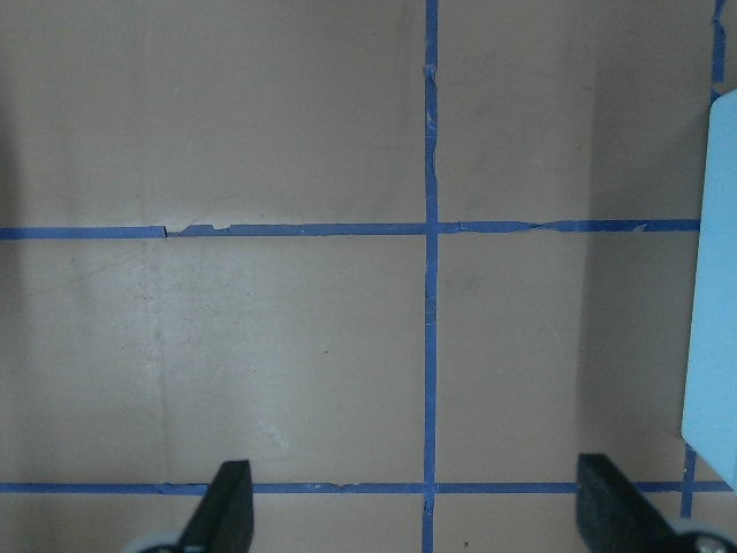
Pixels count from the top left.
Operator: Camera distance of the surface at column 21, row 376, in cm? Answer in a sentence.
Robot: The surface at column 21, row 376 appears at a camera distance of 48.8 centimeters.
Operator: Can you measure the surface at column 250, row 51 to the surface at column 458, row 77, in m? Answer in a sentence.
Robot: distance from the surface at column 250, row 51 to the surface at column 458, row 77 is roughly 0.174 meters
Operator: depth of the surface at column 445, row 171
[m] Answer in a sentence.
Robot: Along the camera's viewing axis, the surface at column 445, row 171 is 0.455 meters out.
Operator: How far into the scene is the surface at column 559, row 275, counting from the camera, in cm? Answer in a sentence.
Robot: The surface at column 559, row 275 has a depth from the camera of 46.6 centimeters.
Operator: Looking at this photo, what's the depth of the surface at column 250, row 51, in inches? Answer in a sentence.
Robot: Seen from the camera, the surface at column 250, row 51 lies at a depth of 17.5 inches.
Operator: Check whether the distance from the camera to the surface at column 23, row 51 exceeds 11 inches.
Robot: yep
